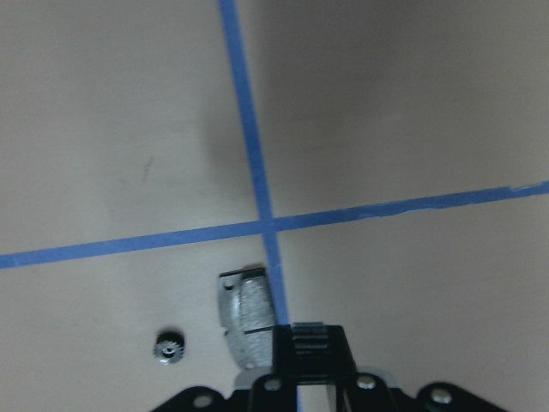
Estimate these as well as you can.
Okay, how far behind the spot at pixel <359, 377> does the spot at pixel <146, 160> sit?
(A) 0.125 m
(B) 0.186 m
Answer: (A) 0.125 m
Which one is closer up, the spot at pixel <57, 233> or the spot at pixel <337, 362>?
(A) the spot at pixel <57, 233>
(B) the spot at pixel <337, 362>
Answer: (B) the spot at pixel <337, 362>
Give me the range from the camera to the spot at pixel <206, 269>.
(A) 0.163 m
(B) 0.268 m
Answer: (B) 0.268 m
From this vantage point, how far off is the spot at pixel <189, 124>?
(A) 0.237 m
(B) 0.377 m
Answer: (A) 0.237 m
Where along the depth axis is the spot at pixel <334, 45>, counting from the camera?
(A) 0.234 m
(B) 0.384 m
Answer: (A) 0.234 m
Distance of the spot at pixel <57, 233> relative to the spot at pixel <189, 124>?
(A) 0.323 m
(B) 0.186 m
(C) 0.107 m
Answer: (C) 0.107 m
